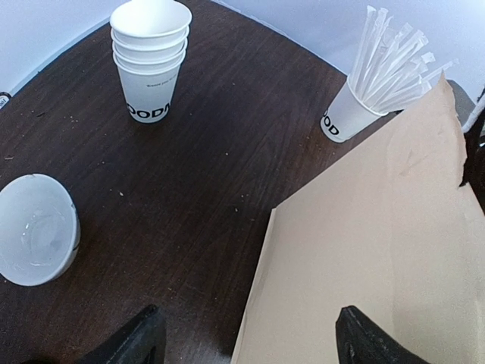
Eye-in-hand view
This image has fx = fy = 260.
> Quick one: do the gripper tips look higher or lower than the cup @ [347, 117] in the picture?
lower
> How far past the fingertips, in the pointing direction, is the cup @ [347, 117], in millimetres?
about 335 mm
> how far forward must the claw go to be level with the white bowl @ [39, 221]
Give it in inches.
about 5.0 in
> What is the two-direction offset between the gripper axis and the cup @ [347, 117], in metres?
right by 0.154 m, up by 0.036 m
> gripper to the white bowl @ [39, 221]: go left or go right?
left
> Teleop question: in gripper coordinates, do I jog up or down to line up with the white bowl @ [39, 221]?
down
